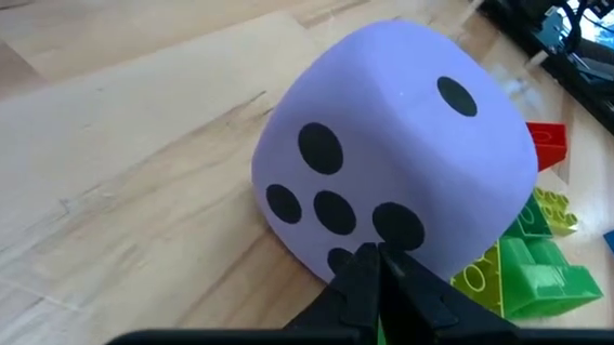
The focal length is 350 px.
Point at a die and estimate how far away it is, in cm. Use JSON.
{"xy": [395, 155], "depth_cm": 9.4}
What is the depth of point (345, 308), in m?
0.07
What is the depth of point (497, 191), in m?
0.10
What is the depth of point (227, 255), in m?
0.13
